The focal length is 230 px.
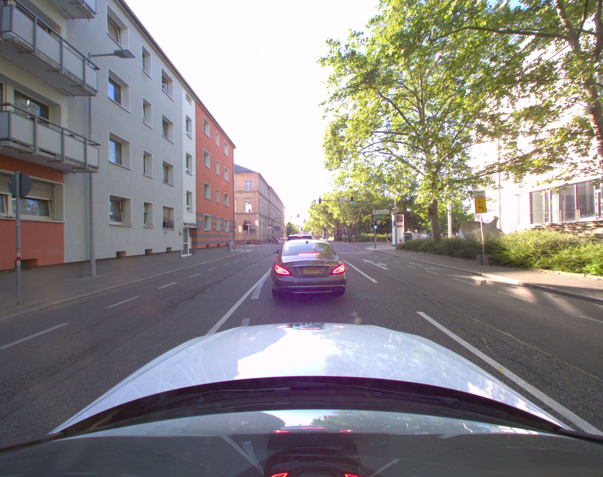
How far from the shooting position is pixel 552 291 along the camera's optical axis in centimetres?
634

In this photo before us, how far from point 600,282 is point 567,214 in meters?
23.5

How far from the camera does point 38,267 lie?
763cm

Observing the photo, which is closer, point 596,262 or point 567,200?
point 596,262

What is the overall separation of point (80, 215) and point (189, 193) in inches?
362

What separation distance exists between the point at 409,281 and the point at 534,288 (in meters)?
3.38

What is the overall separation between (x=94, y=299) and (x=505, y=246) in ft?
49.9

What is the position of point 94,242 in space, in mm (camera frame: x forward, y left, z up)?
(9176, 8130, -139)

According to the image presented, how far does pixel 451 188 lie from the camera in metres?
18.2

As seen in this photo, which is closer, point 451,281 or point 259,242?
point 451,281

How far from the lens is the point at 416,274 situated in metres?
9.20

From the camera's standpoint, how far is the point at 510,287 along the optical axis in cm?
690

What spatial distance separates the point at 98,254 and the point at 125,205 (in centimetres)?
286

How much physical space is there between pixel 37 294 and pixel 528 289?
45.1ft

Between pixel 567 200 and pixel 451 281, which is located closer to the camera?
pixel 451 281

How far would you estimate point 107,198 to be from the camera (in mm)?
10019

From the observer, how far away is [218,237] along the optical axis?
2269 cm

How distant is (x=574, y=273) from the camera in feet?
24.9

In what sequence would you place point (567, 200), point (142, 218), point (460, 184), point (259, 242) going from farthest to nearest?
1. point (259, 242)
2. point (567, 200)
3. point (460, 184)
4. point (142, 218)

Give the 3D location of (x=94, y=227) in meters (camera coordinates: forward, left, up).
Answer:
(9.34, 8.25, 0.45)

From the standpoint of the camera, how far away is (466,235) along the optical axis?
1364 centimetres

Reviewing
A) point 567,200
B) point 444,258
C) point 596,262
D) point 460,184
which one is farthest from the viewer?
point 567,200

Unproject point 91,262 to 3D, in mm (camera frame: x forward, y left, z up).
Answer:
(9114, 8165, -910)
